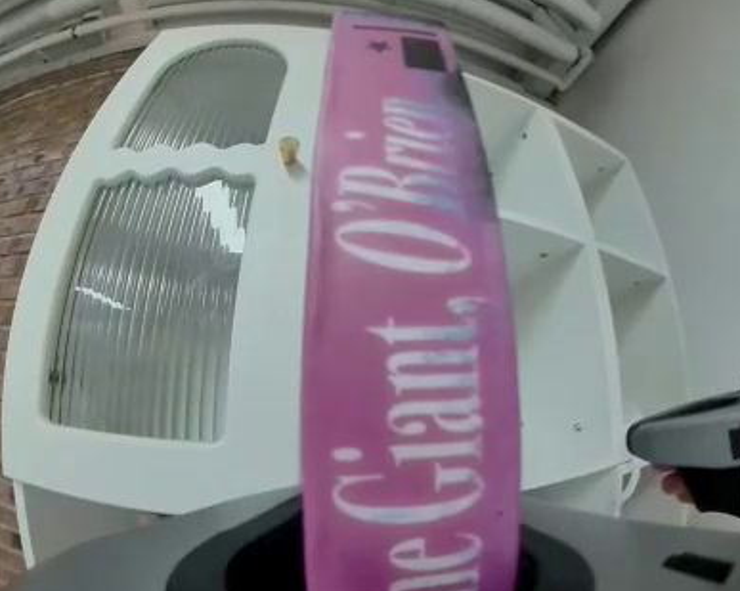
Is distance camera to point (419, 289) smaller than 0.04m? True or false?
False.
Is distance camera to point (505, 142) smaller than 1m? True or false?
True.
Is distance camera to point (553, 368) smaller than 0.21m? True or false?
False.
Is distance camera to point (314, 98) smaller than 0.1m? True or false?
False.
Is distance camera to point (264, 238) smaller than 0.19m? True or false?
False.
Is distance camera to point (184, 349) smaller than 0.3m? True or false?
True.
